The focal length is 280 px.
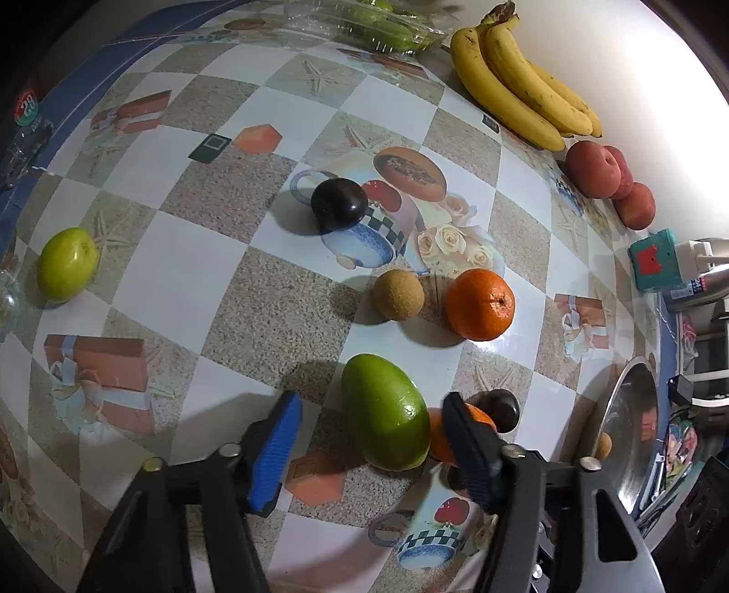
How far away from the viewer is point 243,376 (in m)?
0.12

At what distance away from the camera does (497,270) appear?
175 mm

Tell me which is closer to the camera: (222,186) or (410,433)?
(410,433)

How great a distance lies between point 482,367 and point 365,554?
0.14 m

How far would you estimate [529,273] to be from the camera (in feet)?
0.60

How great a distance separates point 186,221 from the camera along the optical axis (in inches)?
4.90

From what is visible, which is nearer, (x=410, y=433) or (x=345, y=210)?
(x=410, y=433)

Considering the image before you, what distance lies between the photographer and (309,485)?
12.3 centimetres

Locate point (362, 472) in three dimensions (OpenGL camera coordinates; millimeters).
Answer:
(-3, -79, -132)

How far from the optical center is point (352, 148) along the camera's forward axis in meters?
0.16

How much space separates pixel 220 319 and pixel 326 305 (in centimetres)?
5.5

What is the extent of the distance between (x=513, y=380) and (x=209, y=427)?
183mm

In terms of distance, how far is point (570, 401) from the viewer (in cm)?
18.3

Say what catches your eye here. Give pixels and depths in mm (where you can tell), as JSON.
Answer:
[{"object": "patterned tablecloth", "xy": [151, 256], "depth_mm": 117}, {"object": "bananas", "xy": [524, 87]}, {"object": "green mango", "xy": [385, 413], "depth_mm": 107}]

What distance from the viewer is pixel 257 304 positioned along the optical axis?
131 millimetres

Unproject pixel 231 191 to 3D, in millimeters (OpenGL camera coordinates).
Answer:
(-79, 74, -134)

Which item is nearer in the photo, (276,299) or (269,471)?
(269,471)

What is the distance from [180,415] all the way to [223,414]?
2.4 centimetres
